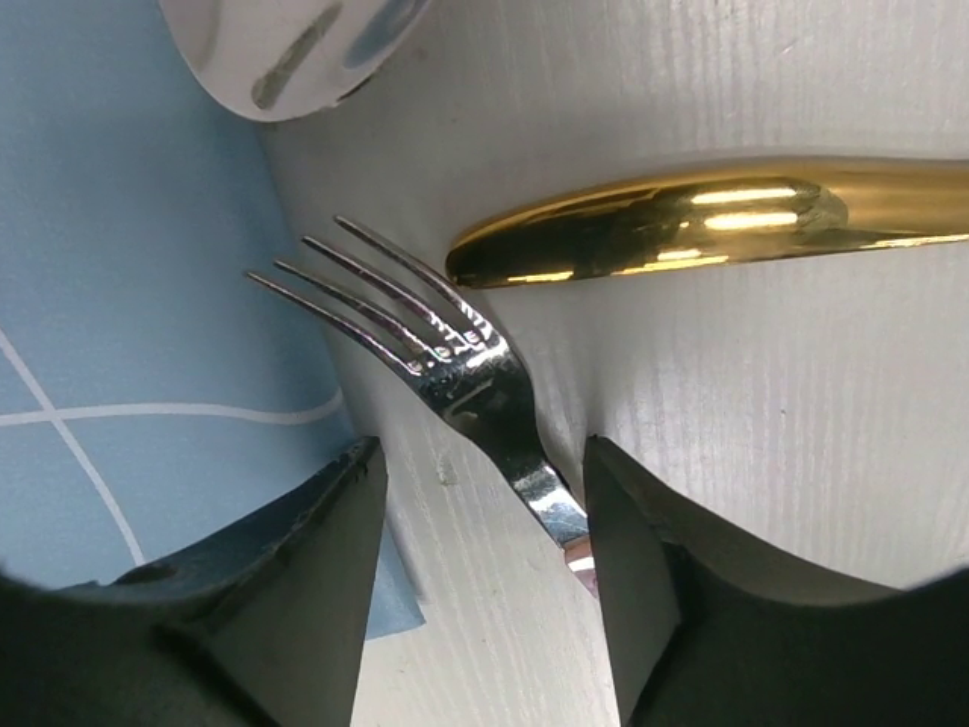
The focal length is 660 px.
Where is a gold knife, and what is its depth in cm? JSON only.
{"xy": [697, 220], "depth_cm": 10.5}
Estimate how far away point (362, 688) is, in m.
0.199
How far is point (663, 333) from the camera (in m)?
0.121
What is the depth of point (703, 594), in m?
0.066
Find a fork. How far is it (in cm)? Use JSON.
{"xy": [461, 361], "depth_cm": 12.6}
